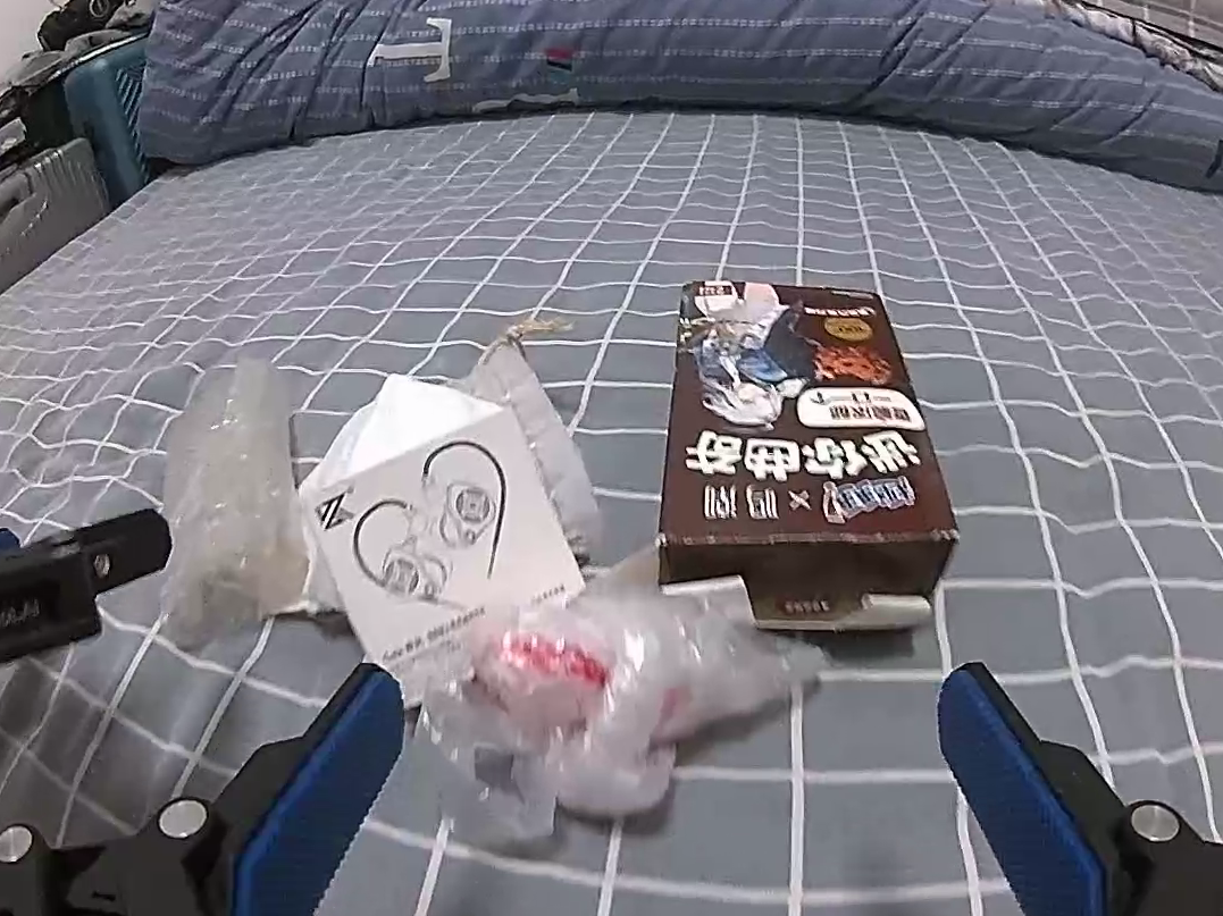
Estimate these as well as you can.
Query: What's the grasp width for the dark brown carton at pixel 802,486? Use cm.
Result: ~9.0 cm.
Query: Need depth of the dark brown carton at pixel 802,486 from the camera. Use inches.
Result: ~8.5 in.
